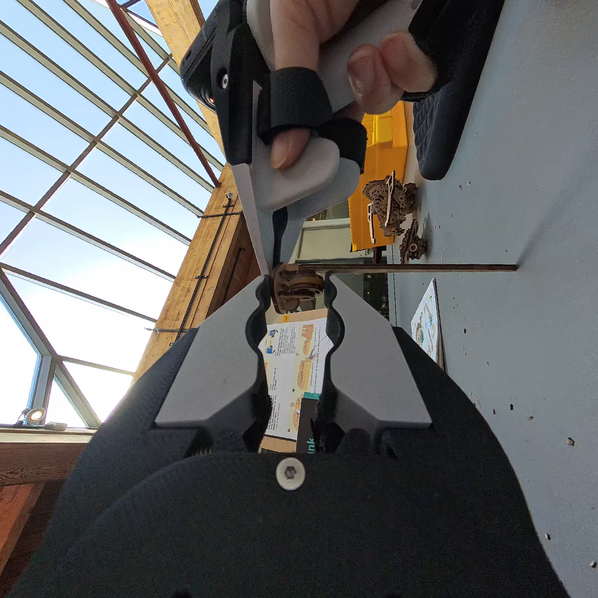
**Question:** Please report the distance between the lens and the grey table at (x=533, y=323).
1. 10 cm
2. 33 cm
3. 18 cm
4. 58 cm
**Answer:** 1

**Question:** Please report the distance between the lens and the small dark wooden sub-assembly at (x=296, y=289).
1. 29 cm
2. 14 cm
3. 42 cm
4. 21 cm
**Answer:** 2

**Question:** Please report the distance between the lens and point (x=453, y=68).
1. 33 cm
2. 24 cm
3. 17 cm
4. 12 cm
**Answer:** 4

**Question:** Please report the distance between the lens and the larger wooden model at (x=388, y=207).
1. 104 cm
2. 19 cm
3. 58 cm
4. 33 cm
**Answer:** 4

**Question:** Please report the distance between the lens and point (x=2, y=180).
1. 470 cm
2. 216 cm
3. 693 cm
4. 319 cm
**Answer:** 4

